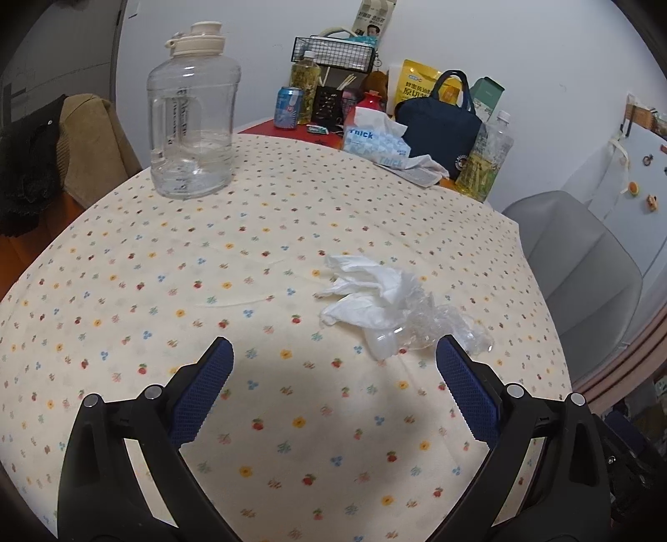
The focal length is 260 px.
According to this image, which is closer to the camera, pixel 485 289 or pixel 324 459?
pixel 324 459

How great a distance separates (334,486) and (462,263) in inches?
11.77

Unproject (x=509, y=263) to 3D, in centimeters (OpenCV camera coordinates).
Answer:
(29.2, -0.5, 35.3)

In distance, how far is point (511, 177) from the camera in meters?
0.84

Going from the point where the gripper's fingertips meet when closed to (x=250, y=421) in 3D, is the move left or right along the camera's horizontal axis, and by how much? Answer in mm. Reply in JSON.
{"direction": "left", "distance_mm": 51}

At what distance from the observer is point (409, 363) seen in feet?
0.62

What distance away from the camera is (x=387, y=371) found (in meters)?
0.18

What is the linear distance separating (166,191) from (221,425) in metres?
0.29

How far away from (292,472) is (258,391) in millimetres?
59

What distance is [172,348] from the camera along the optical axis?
0.15 m

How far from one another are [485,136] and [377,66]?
0.53 meters

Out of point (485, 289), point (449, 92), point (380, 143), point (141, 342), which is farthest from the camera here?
point (449, 92)

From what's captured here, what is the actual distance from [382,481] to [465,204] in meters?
0.51

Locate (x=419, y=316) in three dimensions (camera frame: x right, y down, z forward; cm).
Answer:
(5.8, 3.4, 16.5)

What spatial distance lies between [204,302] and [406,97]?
760mm

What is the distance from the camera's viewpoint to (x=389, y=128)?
0.49m

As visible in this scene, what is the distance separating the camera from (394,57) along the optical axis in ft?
2.20

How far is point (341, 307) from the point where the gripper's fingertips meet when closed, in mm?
66

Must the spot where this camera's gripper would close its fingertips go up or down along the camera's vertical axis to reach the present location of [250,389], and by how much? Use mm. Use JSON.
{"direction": "down", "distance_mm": 46}

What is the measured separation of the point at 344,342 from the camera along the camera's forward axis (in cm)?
19.3

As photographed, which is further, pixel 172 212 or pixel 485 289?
pixel 485 289

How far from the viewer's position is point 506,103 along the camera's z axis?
0.66 metres

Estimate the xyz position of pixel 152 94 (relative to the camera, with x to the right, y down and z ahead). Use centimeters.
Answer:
(-21.0, -20.0, 19.0)

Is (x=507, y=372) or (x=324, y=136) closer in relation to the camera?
(x=507, y=372)

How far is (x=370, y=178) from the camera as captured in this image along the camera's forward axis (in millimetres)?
440

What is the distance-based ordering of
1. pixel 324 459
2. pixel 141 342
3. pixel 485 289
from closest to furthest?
pixel 324 459 < pixel 141 342 < pixel 485 289

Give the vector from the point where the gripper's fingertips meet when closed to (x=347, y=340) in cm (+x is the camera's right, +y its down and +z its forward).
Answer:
(1.1, 2.3, 6.5)
